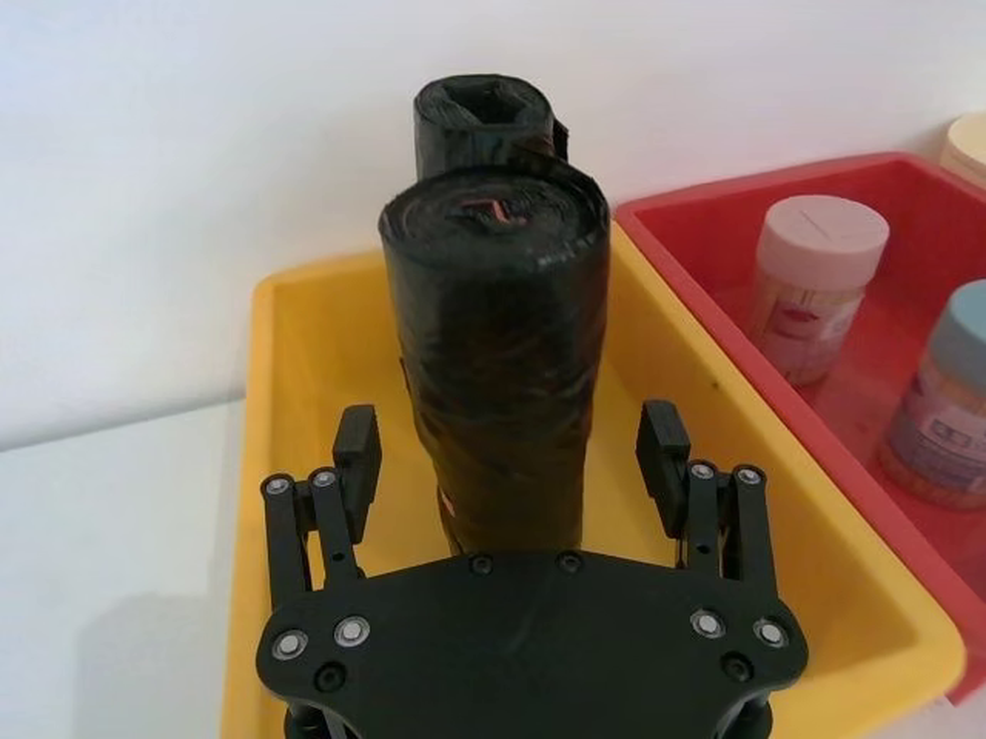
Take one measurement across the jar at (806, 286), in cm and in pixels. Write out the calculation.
Real size ≈ 5.0 cm
Edge pixels: (758, 269), (858, 305)
Apparent size = √((858 − 758)² + (305 − 269)²) = 106 px
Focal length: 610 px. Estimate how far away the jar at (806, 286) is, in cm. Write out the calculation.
Depth = focal length × real size / apparent size = 610 × 5.0 / 106 = 28.8 cm
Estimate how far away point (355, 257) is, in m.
0.30
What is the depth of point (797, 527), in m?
0.20
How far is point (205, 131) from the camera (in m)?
0.25
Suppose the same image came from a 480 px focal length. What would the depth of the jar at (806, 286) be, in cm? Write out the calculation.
Depth = focal length × real size / apparent size = 480 × 5.0 / 106 = 22.6 cm
